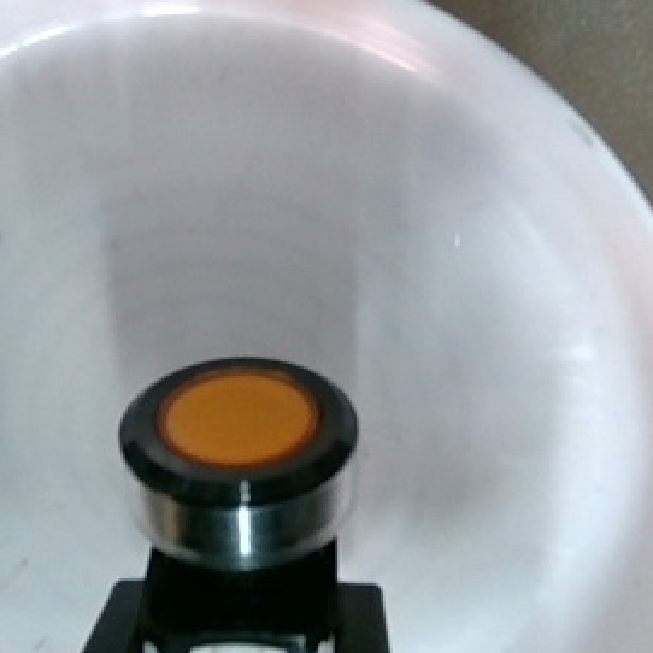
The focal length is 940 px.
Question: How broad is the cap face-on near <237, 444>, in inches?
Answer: ~1.2 inches

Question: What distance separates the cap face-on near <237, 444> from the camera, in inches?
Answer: ~5.2 inches

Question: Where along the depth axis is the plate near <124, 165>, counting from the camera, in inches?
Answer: ~6.6 inches

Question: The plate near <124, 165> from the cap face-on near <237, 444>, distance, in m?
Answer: ~0.063 meters

